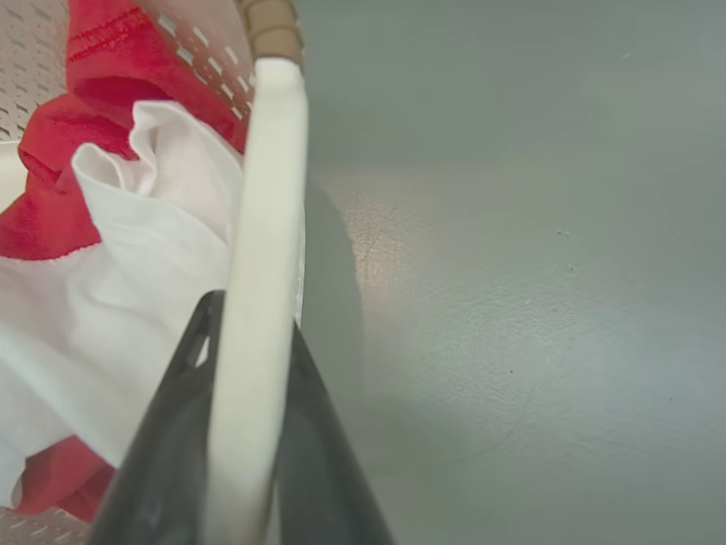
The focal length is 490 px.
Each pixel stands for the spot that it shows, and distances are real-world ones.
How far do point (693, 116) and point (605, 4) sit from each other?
58 mm

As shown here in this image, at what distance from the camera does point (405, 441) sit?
0.660ft

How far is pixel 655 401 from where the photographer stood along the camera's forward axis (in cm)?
20.1

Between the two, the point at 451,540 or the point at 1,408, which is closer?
the point at 1,408

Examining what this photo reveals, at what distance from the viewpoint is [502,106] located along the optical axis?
216 millimetres

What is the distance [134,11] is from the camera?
0.135m

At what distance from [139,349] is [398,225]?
125mm

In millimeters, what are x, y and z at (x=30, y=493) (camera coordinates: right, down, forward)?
(-124, 84, 161)

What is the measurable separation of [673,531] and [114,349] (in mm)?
201

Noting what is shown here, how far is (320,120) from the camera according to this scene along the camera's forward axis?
0.217 metres

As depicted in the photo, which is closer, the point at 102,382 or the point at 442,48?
the point at 102,382

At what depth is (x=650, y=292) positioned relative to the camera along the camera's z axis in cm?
20.6

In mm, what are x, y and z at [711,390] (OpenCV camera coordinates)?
(123, 42, 201)

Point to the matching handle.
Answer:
(262,294)

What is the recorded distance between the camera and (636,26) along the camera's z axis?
0.217 metres

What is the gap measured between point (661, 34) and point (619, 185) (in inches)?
2.60

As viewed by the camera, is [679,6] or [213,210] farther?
[679,6]

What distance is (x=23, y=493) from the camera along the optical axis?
0.162 meters
